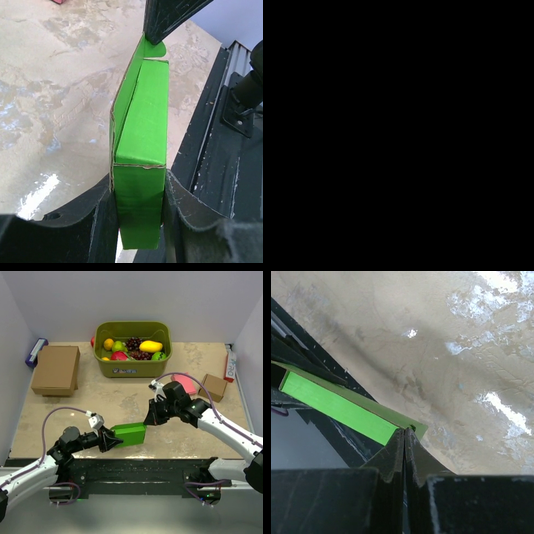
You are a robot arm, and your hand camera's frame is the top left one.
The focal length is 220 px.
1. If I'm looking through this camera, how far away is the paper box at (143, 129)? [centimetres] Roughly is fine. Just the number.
11
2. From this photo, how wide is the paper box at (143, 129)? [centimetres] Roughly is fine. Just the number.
3
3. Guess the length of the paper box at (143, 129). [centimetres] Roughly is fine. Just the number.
15
